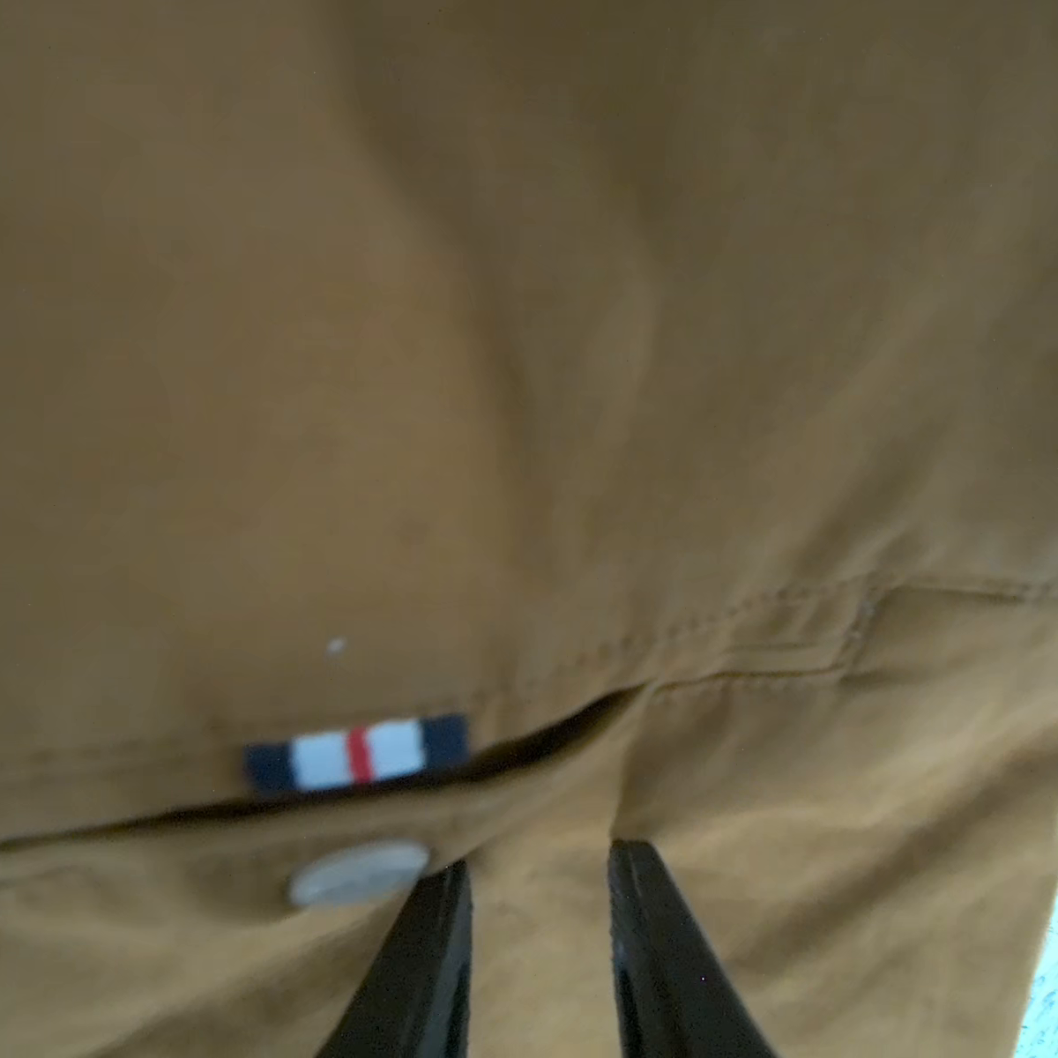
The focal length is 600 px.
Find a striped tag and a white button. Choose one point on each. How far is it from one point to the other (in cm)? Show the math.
Striped tag: at (397, 747), depth ≈ 8.1 cm
White button: at (379, 868), depth ≈ 8.5 cm
Difference across the image ≈ 1.8 cm
Depth difference = 8.5 - 8.1 = 0.4 cm
Total distance = sqrt(difference across the image^2 + depth difference^2) = sqrt(1.8^2 + 0.4^2) = 1.8 cm
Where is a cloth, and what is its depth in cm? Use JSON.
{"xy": [273, 372], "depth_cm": 5.8}
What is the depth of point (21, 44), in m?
0.04
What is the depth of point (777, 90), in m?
0.06
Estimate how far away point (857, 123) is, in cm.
6.7
